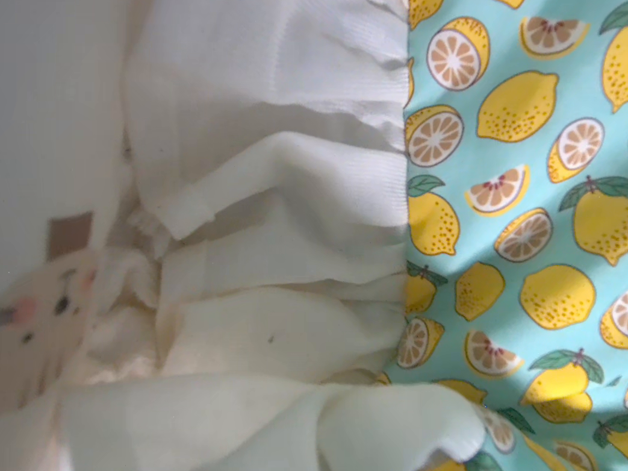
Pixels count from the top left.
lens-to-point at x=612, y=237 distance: 0.12 m
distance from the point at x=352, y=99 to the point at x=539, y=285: 0.08 m
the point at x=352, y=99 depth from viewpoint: 0.12 m
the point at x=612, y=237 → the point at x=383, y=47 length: 0.09 m
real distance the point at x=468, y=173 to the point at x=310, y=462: 0.09 m
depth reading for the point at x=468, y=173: 0.13 m
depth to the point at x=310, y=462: 0.09 m
